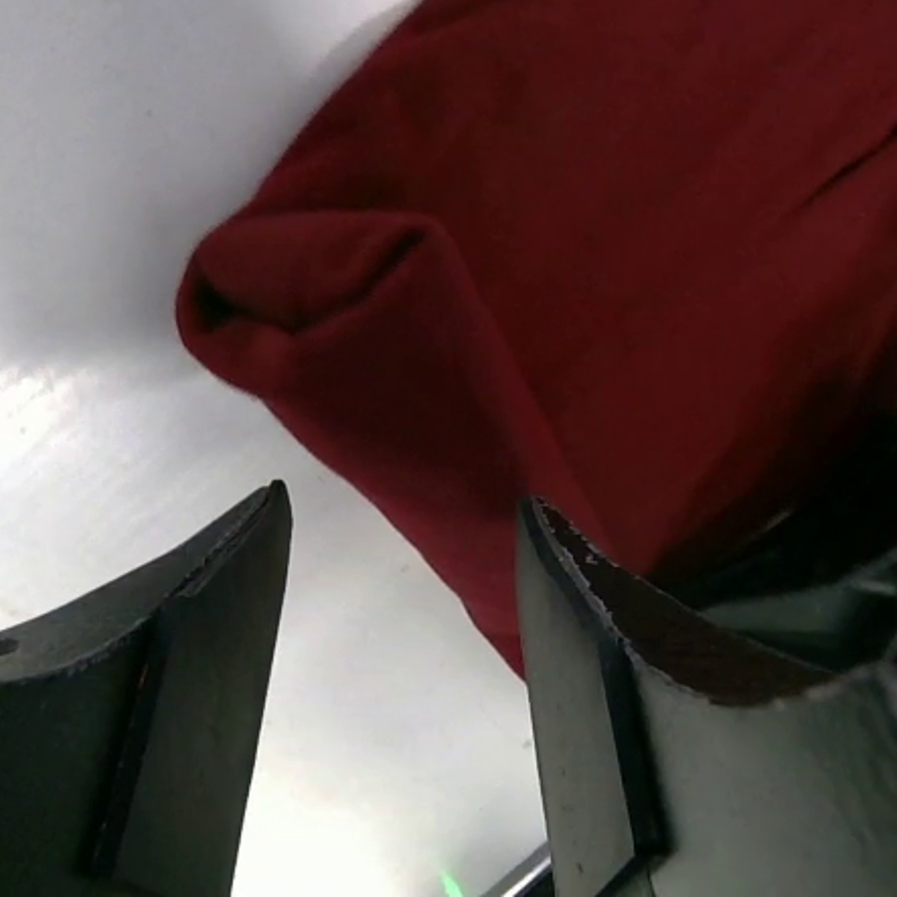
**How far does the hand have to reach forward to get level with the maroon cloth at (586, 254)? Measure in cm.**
7.8 centimetres.

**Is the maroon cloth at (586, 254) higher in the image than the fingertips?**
Yep.

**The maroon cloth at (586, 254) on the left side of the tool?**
Nope.

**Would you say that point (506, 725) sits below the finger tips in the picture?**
Yep.

